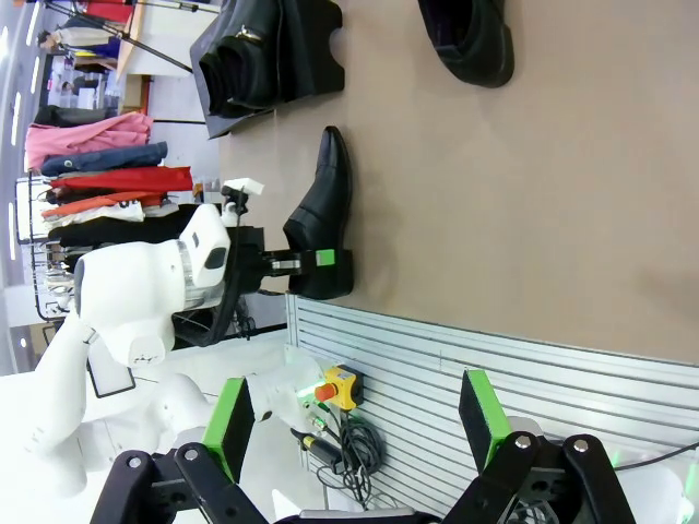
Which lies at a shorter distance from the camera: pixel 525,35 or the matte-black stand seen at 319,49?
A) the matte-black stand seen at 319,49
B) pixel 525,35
B) pixel 525,35
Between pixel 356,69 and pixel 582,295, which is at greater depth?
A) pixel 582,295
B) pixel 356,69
B) pixel 356,69
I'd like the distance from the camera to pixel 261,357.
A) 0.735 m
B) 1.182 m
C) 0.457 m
B) 1.182 m
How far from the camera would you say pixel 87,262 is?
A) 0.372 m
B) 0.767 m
A) 0.372 m
